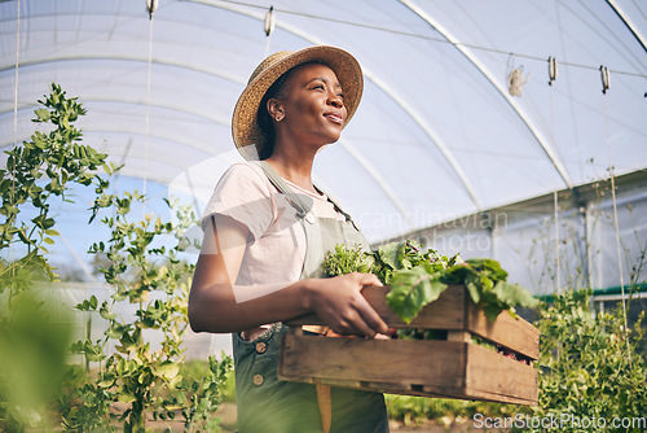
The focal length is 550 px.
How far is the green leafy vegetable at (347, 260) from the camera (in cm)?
126.1
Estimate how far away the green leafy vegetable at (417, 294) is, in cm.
93.0
